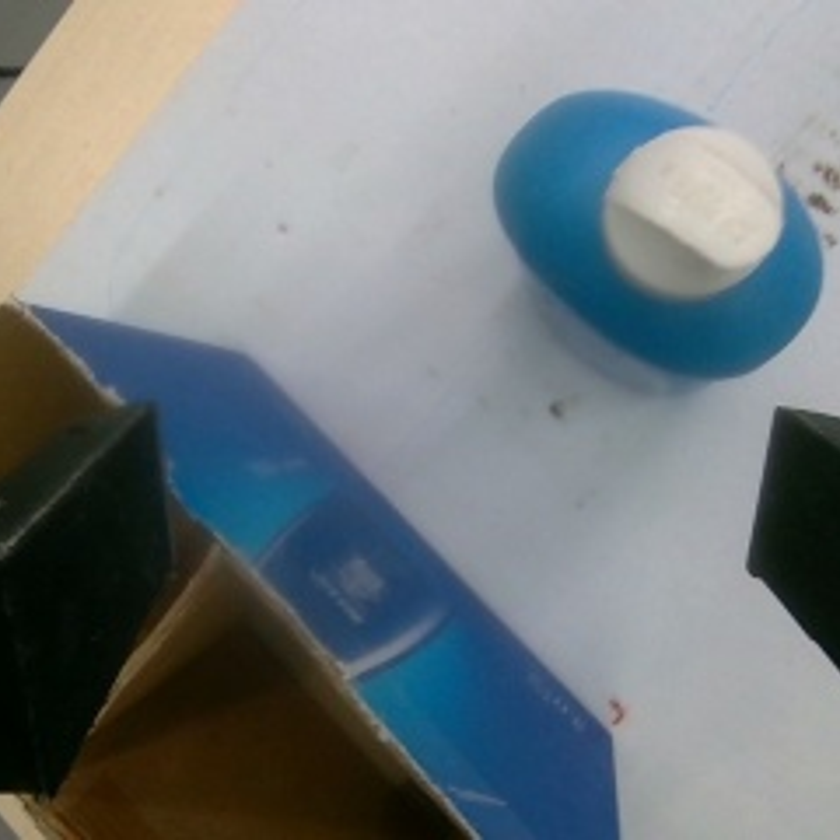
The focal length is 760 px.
(1) Hey, how wide's the blue bottle?
a. 54 millimetres
b. 96 millimetres
Solution: a
(2) What depth would a depth sensor at the camera report for the box?
a. 128 millimetres
b. 208 millimetres
c. 48 millimetres
d. 79 millimetres
Solution: b
(3) Give an estimate of the overall length of the blue bottle.
a. 80 millimetres
b. 154 millimetres
c. 294 millimetres
d. 563 millimetres
Solution: a
(4) What is the depth value of the blue bottle?
a. 141 millimetres
b. 78 millimetres
c. 463 millimetres
d. 255 millimetres
Solution: a
